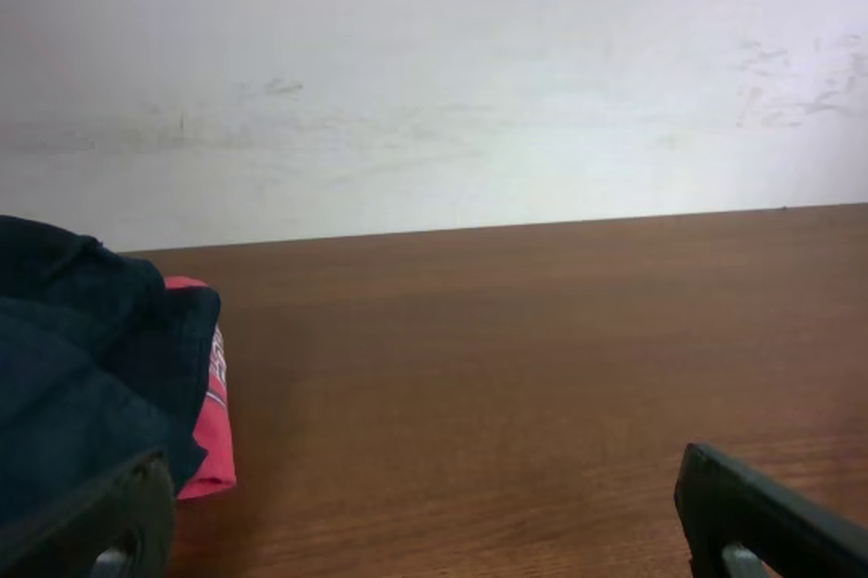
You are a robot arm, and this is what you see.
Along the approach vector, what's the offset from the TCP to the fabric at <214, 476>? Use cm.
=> approx. 13.3 cm
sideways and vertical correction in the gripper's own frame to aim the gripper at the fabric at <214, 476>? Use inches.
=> left 4.5 in, then down 5.4 in
